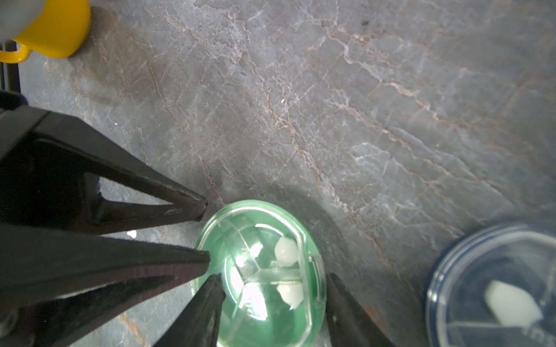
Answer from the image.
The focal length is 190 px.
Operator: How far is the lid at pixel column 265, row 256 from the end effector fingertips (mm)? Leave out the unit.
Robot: 15
